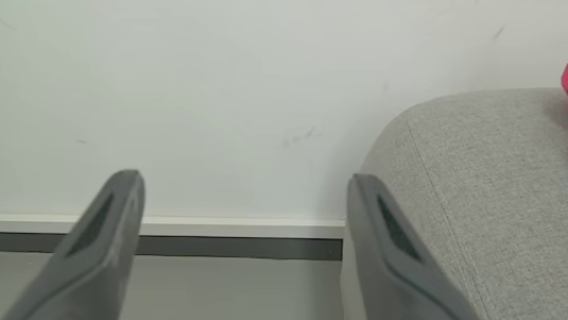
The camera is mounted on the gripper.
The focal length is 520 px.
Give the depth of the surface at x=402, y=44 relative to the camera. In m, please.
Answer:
0.607
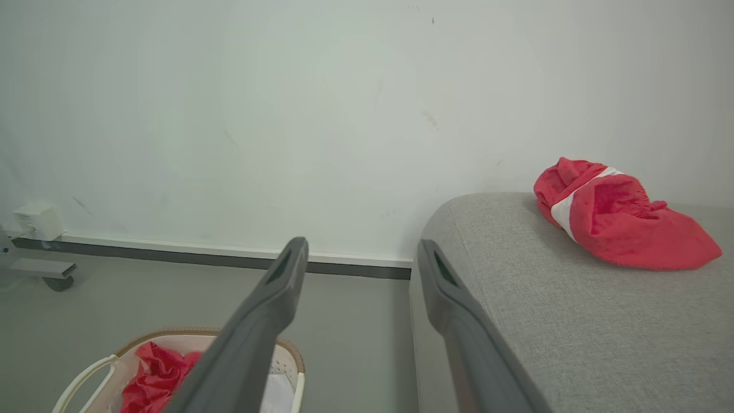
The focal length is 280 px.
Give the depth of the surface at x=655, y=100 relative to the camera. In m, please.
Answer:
0.495
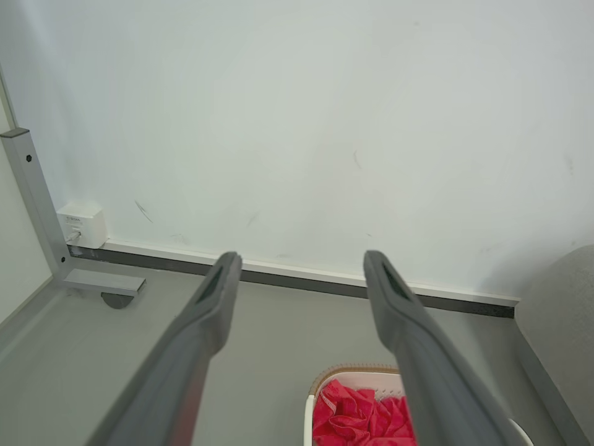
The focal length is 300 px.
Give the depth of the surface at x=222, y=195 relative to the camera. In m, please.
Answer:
0.689
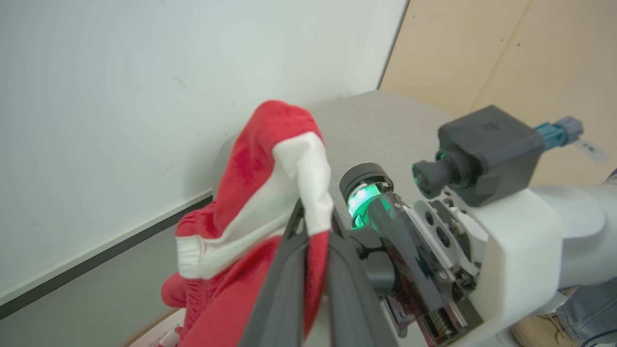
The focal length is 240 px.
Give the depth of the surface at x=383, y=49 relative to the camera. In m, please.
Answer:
1.377
